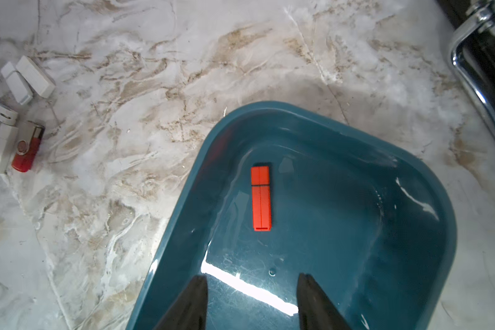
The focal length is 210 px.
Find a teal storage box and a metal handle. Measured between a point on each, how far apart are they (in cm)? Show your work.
Teal storage box: pixel (363, 239), depth ≈ 18.1 cm
Metal handle: pixel (477, 87), depth ≈ 17.1 cm
Difference in the image plane ≈ 14.8 cm
Depth difference = 18.1 - 17.1 = 1.0 cm
Straight-line distance = √(difference in the image plane² + depth difference²) = √(14.8² + 1.0²) = 14.8 cm
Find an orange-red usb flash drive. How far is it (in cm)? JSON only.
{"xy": [261, 198], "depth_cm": 19.1}
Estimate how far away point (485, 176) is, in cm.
17.3
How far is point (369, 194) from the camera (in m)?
0.183
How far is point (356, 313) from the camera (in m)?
0.173
